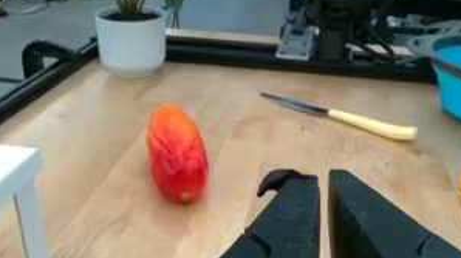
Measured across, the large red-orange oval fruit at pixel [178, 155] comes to 47 millimeters.
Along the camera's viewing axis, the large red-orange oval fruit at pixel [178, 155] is 424 millimeters out.
